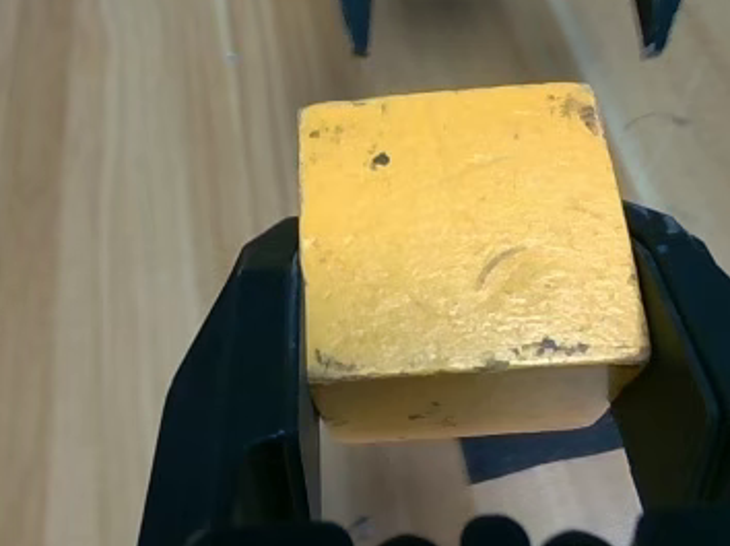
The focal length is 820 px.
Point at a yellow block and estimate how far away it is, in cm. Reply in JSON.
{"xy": [473, 293], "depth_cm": 9.6}
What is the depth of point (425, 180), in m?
0.104
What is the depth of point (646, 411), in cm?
9.5
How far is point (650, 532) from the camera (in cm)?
6.0
